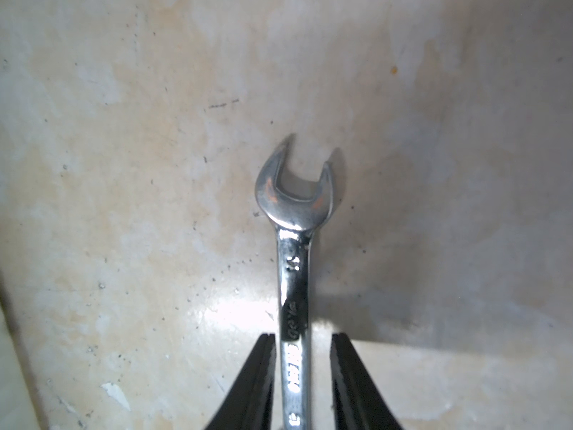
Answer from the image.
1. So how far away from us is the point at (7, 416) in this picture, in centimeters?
13.2 centimeters
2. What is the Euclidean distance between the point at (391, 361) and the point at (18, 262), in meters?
0.190 meters
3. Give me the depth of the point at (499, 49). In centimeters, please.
7.1 centimeters
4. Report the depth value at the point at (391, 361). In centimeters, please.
9.9 centimeters
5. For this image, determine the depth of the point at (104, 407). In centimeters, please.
13.9 centimeters
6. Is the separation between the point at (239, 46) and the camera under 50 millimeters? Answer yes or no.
no
